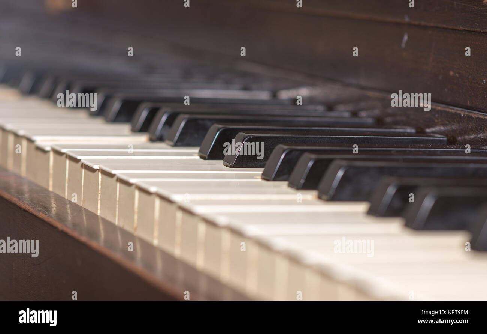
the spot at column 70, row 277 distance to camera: 37.3cm
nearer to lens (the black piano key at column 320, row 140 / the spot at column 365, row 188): the spot at column 365, row 188
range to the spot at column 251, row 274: 31.0cm
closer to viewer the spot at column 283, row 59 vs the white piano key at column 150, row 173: the white piano key at column 150, row 173
